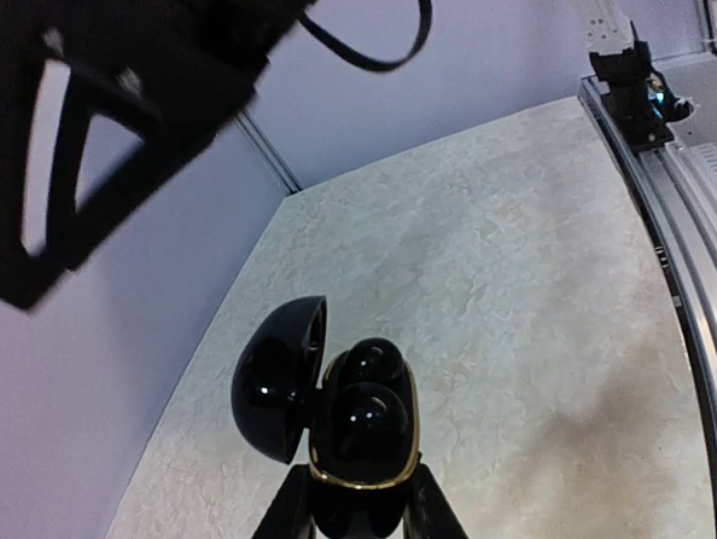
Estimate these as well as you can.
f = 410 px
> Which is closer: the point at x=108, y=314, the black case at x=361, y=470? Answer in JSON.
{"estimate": "black case at x=361, y=470"}
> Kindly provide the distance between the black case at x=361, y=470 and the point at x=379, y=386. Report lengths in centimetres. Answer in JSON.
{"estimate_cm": 2.1}
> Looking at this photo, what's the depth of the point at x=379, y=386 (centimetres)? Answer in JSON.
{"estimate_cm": 8.6}
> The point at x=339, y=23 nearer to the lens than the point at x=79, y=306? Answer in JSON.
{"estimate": false}
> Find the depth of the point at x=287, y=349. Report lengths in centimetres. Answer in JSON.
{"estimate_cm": 8.9}
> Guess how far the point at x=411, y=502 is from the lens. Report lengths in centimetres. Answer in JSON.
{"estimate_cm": 8.2}
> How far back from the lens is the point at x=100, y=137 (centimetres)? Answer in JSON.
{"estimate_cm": 61.2}
